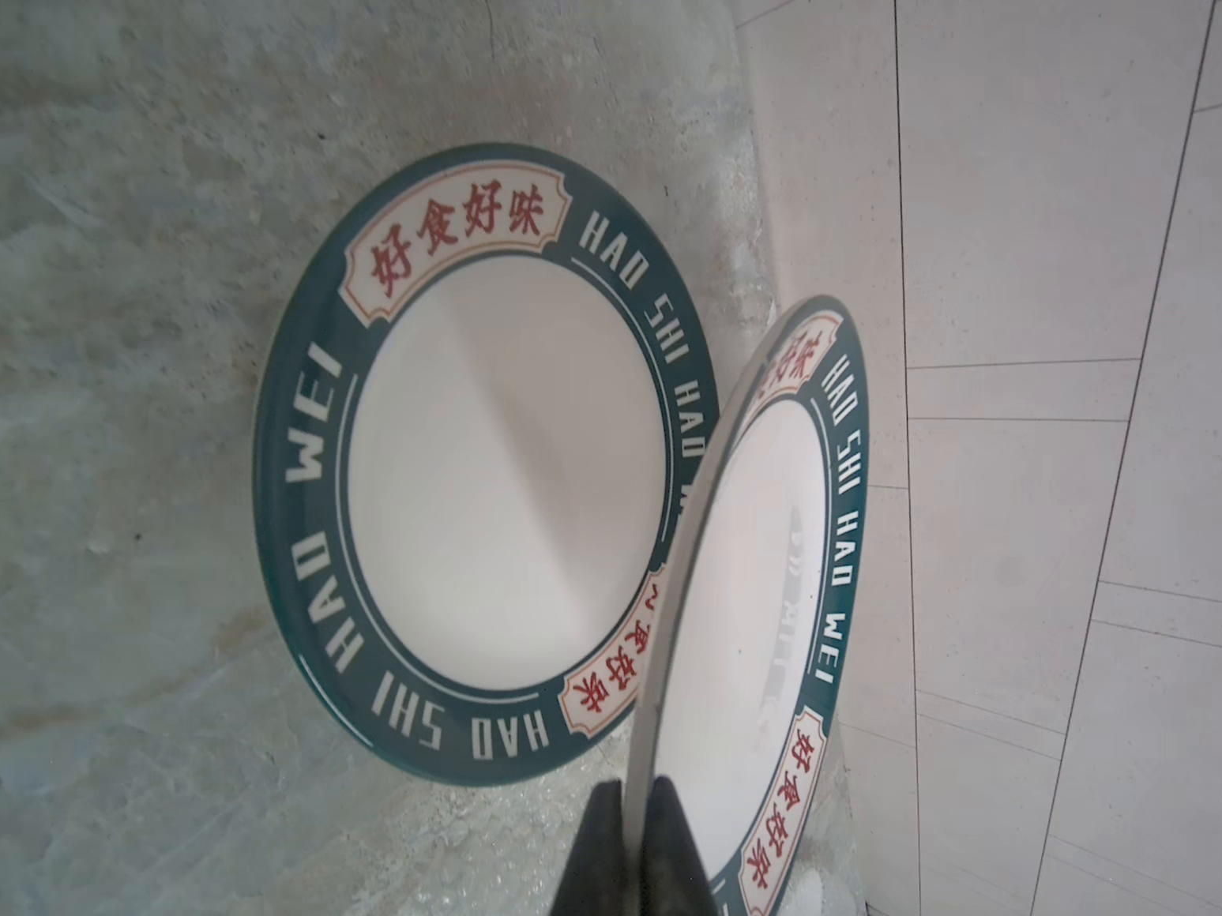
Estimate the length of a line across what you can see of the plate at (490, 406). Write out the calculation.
True size ≈ 17.4 cm
Opposite edges: (389, 760), (556, 155)
Size in the image = sqrt((556 - 389)^2 + (760 - 155)^2) = 628 px
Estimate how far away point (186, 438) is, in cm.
12.4
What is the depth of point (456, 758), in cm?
16.5
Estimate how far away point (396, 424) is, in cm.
15.0
